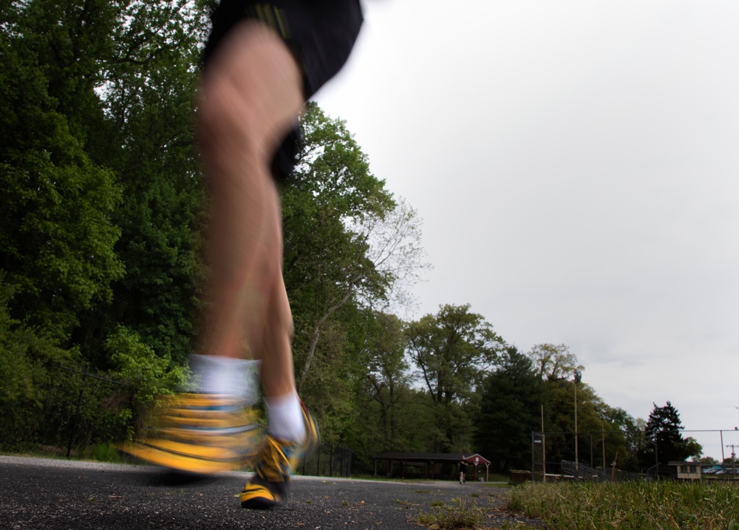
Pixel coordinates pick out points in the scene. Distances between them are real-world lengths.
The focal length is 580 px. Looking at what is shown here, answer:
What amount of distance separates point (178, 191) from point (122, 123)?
2.81 m

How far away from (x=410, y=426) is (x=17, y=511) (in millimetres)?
42170

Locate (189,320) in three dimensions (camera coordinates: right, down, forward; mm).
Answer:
(-5521, 1701, 17859)

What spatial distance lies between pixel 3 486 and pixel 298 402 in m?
1.62

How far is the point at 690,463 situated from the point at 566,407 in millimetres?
39807

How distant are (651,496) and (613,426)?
62.4m

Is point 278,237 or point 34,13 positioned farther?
point 34,13

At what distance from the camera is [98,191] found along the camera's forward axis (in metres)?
13.6

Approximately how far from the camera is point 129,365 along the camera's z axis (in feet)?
46.4

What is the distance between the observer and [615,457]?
111 inches

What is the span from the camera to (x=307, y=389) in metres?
19.9

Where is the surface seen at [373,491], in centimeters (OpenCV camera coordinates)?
(4, 219, 563)

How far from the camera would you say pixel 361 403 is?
3797 cm

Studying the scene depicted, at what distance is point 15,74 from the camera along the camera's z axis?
518 inches

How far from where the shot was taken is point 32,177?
514 inches

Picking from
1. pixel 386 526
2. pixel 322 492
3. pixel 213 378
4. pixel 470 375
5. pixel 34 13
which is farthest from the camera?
pixel 470 375

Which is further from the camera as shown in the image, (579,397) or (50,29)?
(579,397)

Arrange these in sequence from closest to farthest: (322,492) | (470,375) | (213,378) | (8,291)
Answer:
(213,378) < (322,492) < (8,291) < (470,375)

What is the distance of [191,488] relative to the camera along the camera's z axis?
305cm

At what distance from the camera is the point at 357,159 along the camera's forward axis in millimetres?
22953

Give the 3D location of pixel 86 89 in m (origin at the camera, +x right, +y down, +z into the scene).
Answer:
(-8.16, -5.04, 16.77)

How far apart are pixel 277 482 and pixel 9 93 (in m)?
14.9
